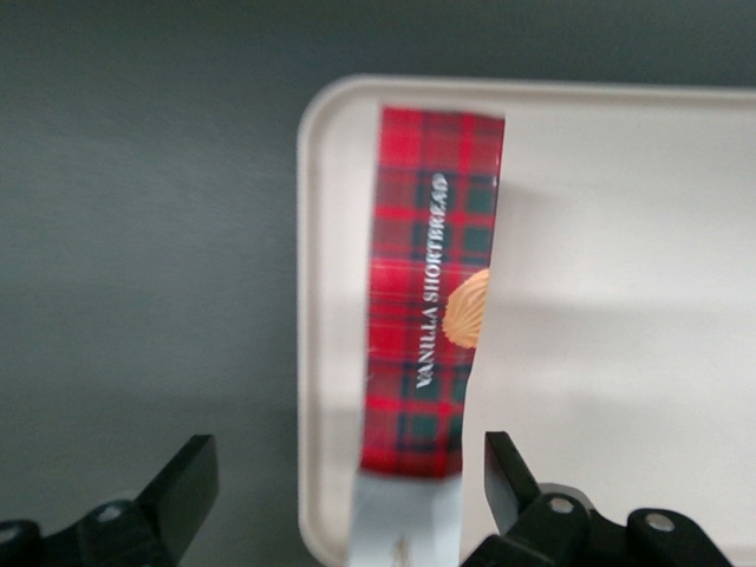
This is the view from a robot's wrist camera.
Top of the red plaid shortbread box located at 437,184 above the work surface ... 10.5cm
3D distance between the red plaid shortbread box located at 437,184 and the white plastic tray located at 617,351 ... 17.6cm
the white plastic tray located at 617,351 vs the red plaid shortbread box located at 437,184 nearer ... The red plaid shortbread box
